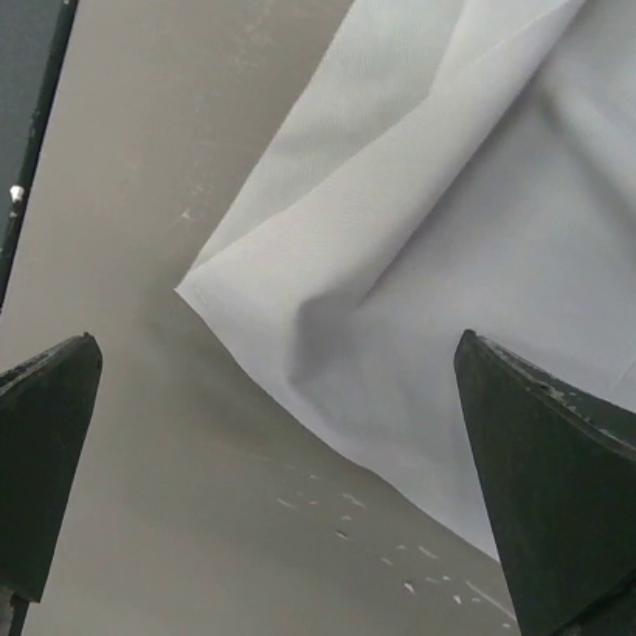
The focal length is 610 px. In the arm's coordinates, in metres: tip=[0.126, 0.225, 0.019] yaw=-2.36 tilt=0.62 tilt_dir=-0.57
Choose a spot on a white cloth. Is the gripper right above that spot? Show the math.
White cloth: at (531, 148)
Going straight down, the gripper lands at: (284, 332)
Offset right in the picture ≈ 0.057 m
Offset up in the picture ≈ 0.050 m
Picture right, in the arm's axes = (cos(yaw), sin(yaw)) = (cos(-2.36), sin(-2.36)) = (-0.710, -0.704)
Picture up, in the arm's axes = (-sin(yaw), cos(yaw)) = (0.704, -0.710)
Move = offset right × picture right + offset up × picture up = 0.057 × (-0.710, -0.704) + 0.050 × (0.704, -0.710) = (-0.005, -0.076) m
Goal = tip + move = (0.126, 0.225) + (-0.005, -0.076) = (0.121, 0.149) m
Length of the move = √((-0.005)² + (-0.076)²) = 0.076 m
Lined up (within 0.02 m)? 0.076 ≥ 0.02, so no
